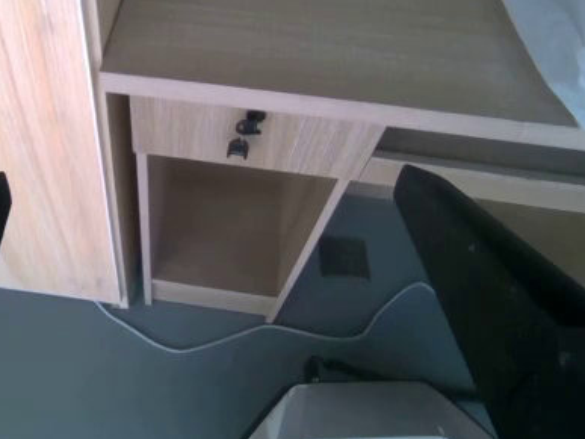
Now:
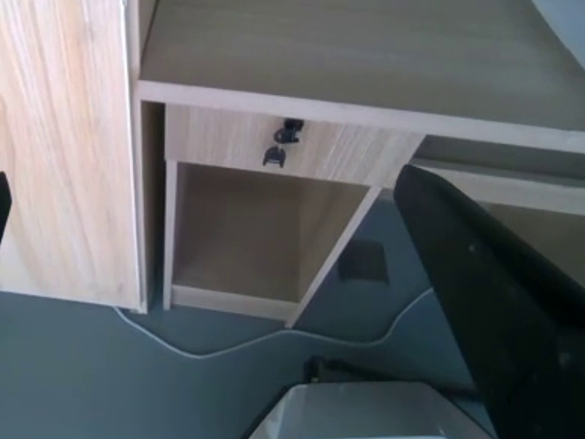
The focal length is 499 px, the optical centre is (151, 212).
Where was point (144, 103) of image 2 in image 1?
[109, 95]
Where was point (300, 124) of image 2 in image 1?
[262, 116]
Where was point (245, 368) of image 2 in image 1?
[225, 363]
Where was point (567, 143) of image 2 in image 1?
[523, 134]
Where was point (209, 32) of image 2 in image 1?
[173, 25]
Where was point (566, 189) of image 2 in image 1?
[527, 182]
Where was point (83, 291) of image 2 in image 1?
[63, 285]
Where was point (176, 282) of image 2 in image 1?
[155, 277]
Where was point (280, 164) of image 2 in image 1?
[244, 156]
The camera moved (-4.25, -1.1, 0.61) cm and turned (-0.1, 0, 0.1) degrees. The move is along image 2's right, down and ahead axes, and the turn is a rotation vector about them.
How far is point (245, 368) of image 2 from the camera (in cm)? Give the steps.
Match in image 1: (225, 363)
Lens distortion: small
Without the rotation = (225, 363) rotated by (0.1, 0, -0.1) degrees = (225, 362)
Parallax in x = 225 − 245 = -20 px
Pixels from centre = 225 − 151 = 74 px
Depth = (focal length × move right − pixels from centre × move ahead) / parallax = (499 × (-4.25) − 74 × 0.61) / (-20) = (-2120.75 − 45.14) / (-20) = -2165.89 / (-20) = 108.3 cm
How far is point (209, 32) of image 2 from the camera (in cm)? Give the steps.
Match in image 1: (173, 25)
Lens distortion: small
Without the rotation = (173, 25) rotated by (0.1, 0, -0.1) degrees = (173, 24)
Parallax in x = 173 − 209 = -36 px
Pixels from centre = 173 − 151 = 22 px
Depth = (focal length × move right − pixels from centre × move ahead) / parallax = (499 × (-4.25) − 22 × 0.61) / (-36) = (-2120.75 − 13.42) / (-36) = -2134.17 / (-36) = 59.3 cm
